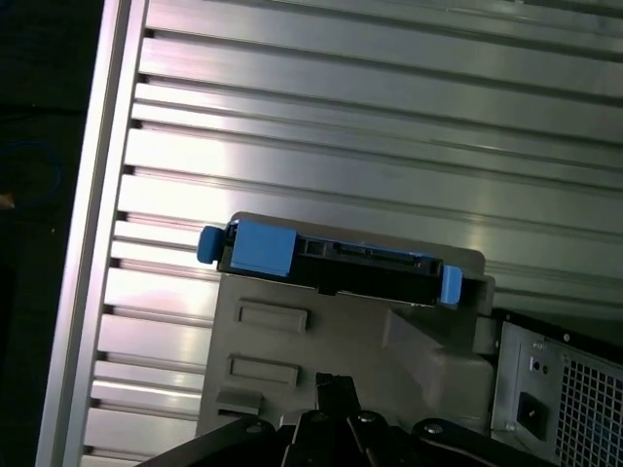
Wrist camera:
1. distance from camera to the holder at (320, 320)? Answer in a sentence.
The range from the camera to the holder at (320, 320) is 12.5 inches.
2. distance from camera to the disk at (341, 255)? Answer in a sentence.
The range from the camera to the disk at (341, 255) is 6.8 inches.
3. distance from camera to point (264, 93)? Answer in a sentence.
The range from the camera to point (264, 93) is 13.0 inches.
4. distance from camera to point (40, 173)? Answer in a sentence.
The range from the camera to point (40, 173) is 44.4 inches.
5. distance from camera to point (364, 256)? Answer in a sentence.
The range from the camera to point (364, 256) is 6.9 inches.
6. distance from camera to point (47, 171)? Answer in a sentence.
The range from the camera to point (47, 171) is 44.5 inches.
